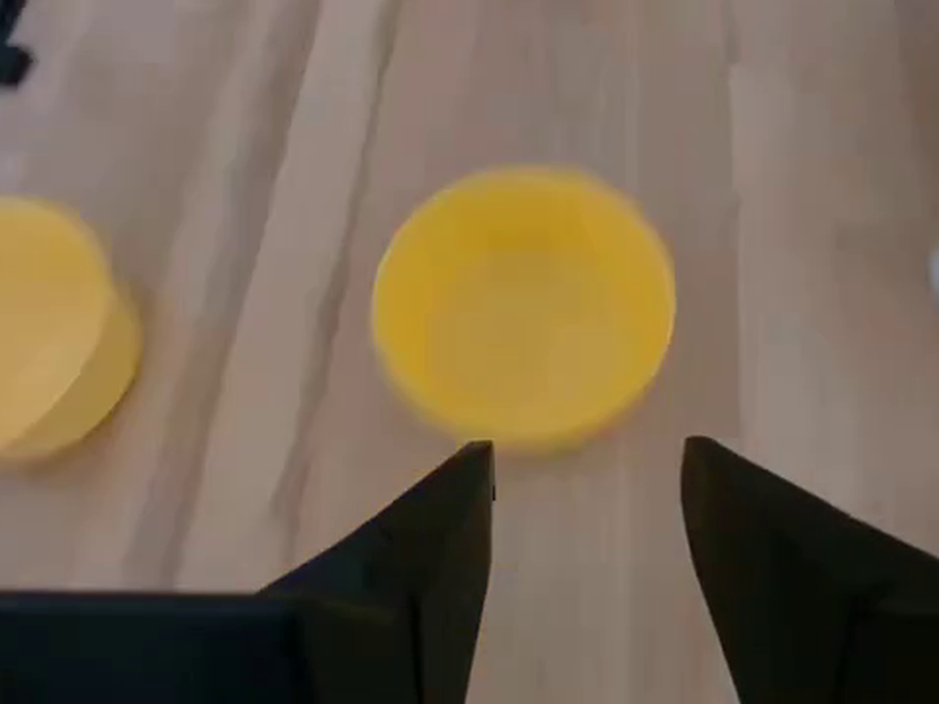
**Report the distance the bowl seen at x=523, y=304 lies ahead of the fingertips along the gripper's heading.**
around 7.4 inches

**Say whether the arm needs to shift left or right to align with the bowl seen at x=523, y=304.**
left

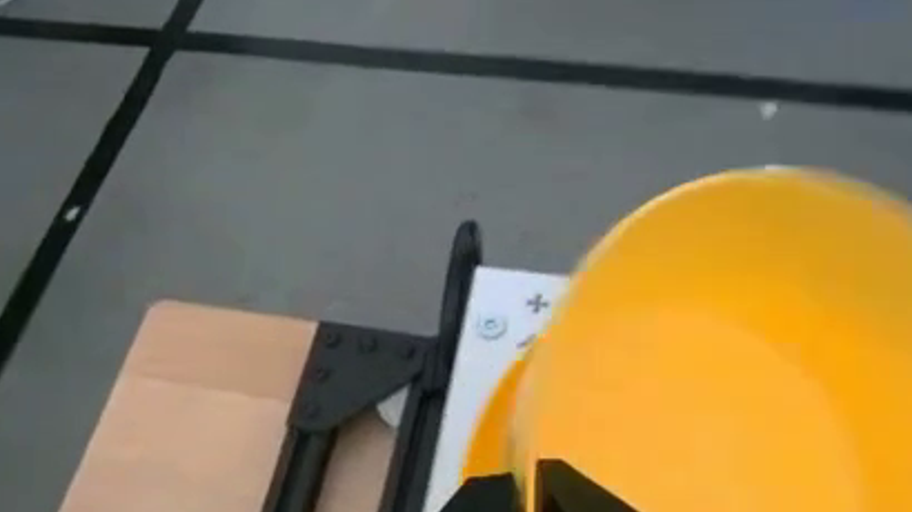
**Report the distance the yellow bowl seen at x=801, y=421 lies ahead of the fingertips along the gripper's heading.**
around 1.7 inches

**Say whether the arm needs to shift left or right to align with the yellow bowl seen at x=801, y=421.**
right

